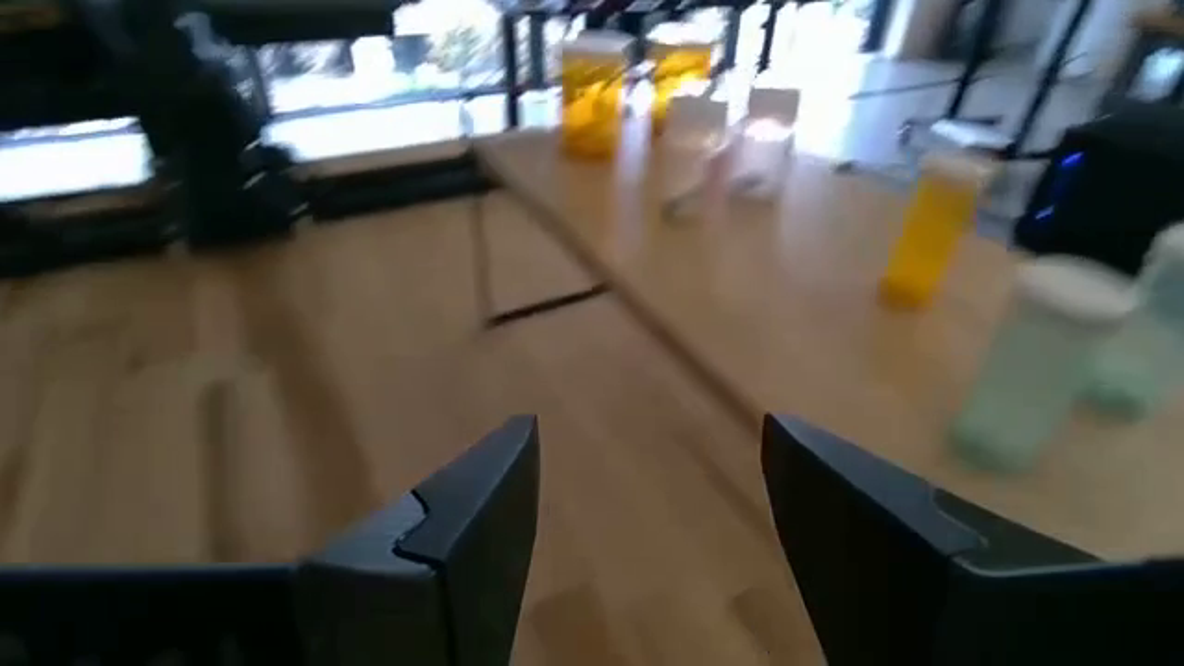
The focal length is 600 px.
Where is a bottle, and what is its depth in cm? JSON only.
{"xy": [1075, 298], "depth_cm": 15.3}
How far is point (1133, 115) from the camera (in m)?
2.16
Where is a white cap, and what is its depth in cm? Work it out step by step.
Position in the image: (598, 45)
Edge pixels: (567, 41), (627, 48)
Size in pixels = sqrt((627 - 567)^2 + (48 - 41)^2) = 60 px
True size: about 3.7 cm
Depth = focal length * true size / size in pixels = 600 * 3.7 / 60 = 37.0 cm
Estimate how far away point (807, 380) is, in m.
0.21
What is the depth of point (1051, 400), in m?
0.17
